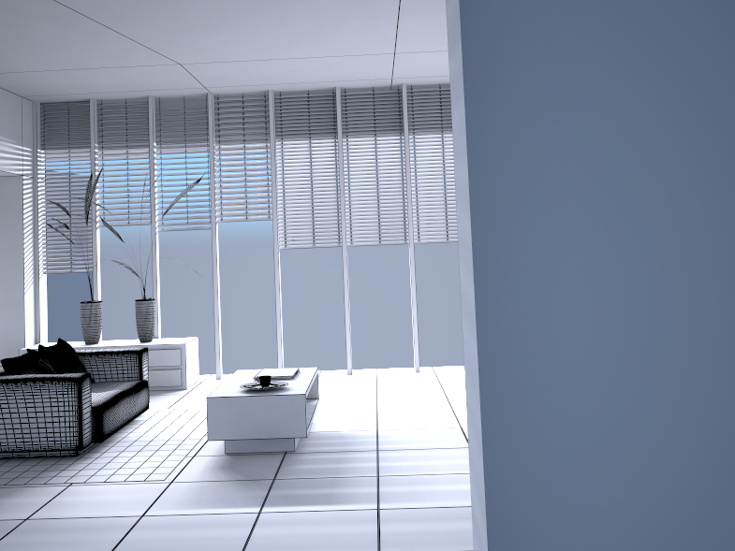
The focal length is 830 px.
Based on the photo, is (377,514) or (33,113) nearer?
(377,514)

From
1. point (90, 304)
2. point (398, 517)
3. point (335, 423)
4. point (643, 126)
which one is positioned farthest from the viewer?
point (90, 304)

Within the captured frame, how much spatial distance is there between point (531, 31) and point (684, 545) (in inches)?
63.3

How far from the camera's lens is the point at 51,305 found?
63.1ft

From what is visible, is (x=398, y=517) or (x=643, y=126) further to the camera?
(x=398, y=517)

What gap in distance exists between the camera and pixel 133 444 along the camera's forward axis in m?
5.92

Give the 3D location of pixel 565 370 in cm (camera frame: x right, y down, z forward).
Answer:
(59, 28, 255)

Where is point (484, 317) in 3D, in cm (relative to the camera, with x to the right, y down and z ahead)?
(35, 12, 255)

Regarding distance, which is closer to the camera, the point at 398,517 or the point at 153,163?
the point at 398,517

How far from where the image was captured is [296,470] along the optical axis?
5.12 metres

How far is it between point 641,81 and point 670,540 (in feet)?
4.51

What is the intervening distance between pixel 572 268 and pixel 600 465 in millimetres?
592

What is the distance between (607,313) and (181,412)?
5.17 meters

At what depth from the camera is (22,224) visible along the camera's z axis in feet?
27.8

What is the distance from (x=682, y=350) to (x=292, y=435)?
336cm

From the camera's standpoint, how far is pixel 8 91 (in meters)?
8.13

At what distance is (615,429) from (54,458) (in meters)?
4.21

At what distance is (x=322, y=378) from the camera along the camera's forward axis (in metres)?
8.61

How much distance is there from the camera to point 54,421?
5481 mm

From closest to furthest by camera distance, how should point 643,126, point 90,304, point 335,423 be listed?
point 643,126 < point 335,423 < point 90,304

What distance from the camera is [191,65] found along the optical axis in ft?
24.2

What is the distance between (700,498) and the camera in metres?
2.56

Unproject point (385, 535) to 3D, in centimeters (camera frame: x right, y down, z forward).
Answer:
(8, 119, 394)
